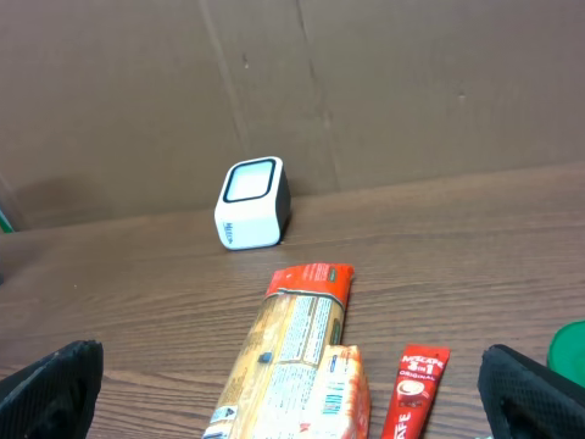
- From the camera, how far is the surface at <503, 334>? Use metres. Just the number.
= 0.308
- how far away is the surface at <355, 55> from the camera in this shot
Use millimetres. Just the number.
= 546
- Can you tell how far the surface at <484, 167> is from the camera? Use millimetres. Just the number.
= 569
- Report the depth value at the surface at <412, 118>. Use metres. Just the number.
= 0.565
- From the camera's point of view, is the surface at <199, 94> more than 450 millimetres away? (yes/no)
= Yes
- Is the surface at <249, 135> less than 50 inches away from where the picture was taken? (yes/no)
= Yes
